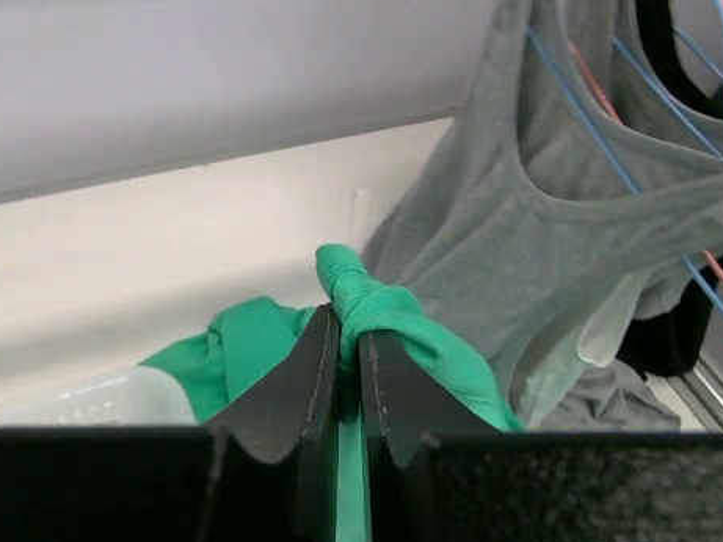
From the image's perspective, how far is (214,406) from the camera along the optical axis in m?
0.55

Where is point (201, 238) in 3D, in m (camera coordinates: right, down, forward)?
(-0.176, -0.036, 0.677)

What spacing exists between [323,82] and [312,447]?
0.75 metres

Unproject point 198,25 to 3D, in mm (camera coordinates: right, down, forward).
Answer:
(-171, -257, 633)

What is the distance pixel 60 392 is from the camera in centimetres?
44.5

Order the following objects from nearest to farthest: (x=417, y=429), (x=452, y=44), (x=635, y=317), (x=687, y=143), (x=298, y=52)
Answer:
(x=417, y=429)
(x=687, y=143)
(x=635, y=317)
(x=298, y=52)
(x=452, y=44)

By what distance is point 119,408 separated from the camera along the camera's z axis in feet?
1.55

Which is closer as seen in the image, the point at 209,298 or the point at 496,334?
the point at 496,334

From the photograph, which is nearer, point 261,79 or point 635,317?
point 635,317

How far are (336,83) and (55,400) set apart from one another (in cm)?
51.7

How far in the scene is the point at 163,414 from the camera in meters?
0.46

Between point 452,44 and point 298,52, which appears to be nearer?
point 298,52

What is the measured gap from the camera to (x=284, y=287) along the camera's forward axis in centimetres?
66.1

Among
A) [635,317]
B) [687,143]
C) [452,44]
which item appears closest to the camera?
[687,143]

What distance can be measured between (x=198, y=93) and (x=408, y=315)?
0.64 metres

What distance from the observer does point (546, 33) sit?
1.532ft

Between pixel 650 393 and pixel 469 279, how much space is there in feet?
0.91

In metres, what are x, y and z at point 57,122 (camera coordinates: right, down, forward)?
(-0.326, -0.159, 0.648)

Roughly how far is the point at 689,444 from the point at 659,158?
39.8 cm

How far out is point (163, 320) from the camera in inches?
24.03

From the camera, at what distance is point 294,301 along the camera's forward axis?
0.65 m

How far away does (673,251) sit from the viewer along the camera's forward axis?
14.35 inches

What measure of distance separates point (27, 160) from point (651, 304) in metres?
0.67
